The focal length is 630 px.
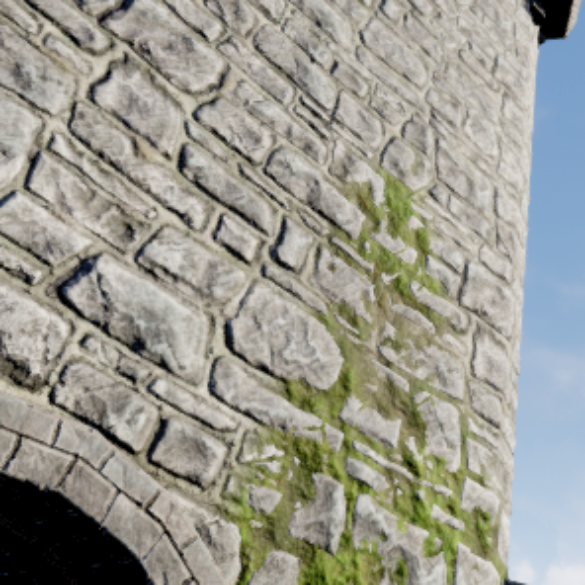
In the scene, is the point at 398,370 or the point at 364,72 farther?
the point at 364,72

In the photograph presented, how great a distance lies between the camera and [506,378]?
18.2ft

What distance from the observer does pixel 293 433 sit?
397cm

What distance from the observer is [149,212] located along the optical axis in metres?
3.83

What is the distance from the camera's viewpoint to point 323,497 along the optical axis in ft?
13.0

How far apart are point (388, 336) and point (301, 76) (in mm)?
2266

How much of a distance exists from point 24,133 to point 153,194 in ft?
2.54

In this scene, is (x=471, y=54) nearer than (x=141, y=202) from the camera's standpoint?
No

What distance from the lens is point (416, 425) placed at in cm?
461

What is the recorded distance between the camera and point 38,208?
3430 mm

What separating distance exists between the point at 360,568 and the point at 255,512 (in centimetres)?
79

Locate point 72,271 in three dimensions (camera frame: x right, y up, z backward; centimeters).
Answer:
(-113, 14, -344)

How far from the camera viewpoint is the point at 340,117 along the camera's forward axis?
527cm

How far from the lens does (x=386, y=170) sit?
5.41 meters

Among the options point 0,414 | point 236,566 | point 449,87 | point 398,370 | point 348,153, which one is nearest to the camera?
point 0,414

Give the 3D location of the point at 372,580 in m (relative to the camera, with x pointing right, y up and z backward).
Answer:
(0.50, -1.65, -3.99)

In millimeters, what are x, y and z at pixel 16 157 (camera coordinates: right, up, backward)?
(-1454, 745, -3441)

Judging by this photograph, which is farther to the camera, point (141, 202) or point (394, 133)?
point (394, 133)

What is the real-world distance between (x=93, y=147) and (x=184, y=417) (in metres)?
1.63

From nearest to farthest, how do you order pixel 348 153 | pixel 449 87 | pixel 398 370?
pixel 398 370 < pixel 348 153 < pixel 449 87

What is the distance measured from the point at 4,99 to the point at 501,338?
4297mm

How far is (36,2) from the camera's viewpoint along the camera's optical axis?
3.80 meters

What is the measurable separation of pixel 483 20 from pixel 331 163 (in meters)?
4.49
